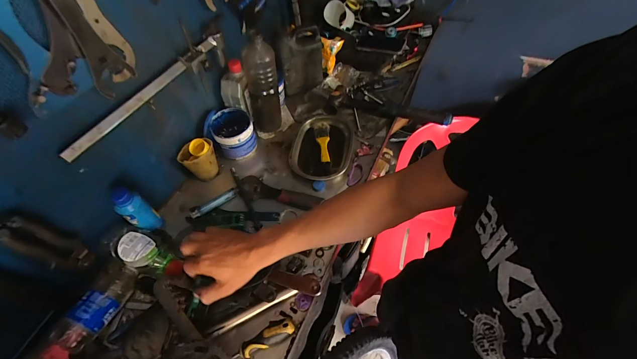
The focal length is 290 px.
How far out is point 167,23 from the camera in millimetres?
535

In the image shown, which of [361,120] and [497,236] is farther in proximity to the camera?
[361,120]

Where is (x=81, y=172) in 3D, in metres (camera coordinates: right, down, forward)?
(-0.403, -0.012, 0.487)

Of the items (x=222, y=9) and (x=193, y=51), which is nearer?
(x=193, y=51)

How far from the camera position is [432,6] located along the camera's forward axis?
1.014 metres

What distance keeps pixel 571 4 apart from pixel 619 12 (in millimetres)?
128

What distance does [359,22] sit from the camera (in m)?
1.042

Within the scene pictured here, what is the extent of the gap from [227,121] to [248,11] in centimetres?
27.3

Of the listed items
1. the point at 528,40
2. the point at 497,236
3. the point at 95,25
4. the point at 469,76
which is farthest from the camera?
the point at 469,76

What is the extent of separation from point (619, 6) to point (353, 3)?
82.3 centimetres

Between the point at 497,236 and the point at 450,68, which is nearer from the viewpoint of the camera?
the point at 497,236

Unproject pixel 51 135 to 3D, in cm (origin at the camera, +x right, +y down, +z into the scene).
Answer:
(-39.4, -6.5, 42.4)

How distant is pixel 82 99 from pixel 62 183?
0.480 feet

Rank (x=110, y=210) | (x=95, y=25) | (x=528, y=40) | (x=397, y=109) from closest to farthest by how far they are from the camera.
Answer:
(x=95, y=25) → (x=110, y=210) → (x=397, y=109) → (x=528, y=40)

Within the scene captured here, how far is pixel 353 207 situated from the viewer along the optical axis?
425 mm

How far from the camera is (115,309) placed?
520 millimetres

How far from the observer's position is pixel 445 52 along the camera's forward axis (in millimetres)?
1080

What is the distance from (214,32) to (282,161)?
0.336 m

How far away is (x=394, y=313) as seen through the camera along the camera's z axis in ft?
1.851

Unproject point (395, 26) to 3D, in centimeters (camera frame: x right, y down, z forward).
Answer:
(26.1, -51.8, 96.9)

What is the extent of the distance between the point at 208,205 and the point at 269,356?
0.342m

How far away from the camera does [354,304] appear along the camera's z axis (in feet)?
4.395

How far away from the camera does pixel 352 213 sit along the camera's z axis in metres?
0.429
